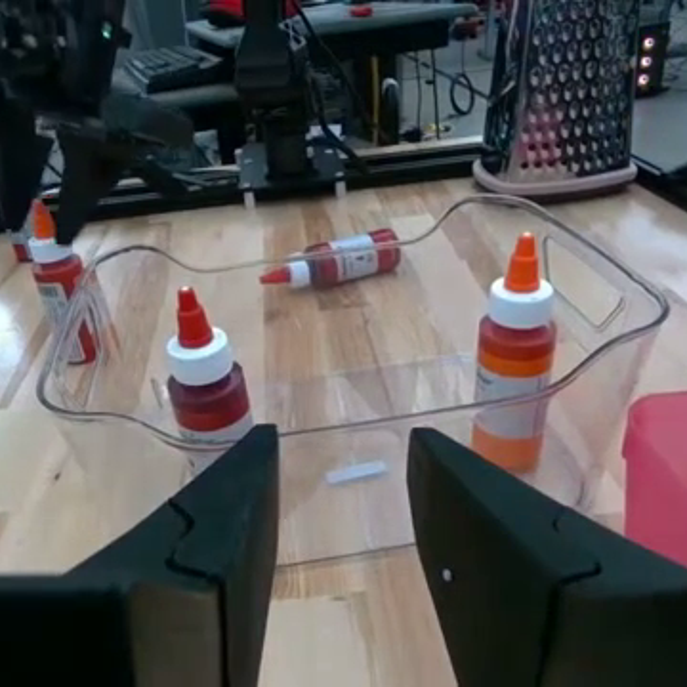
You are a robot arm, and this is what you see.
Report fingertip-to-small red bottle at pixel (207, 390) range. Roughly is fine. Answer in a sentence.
The small red bottle at pixel (207, 390) sits 16 centimeters from the gripper's fingertips.
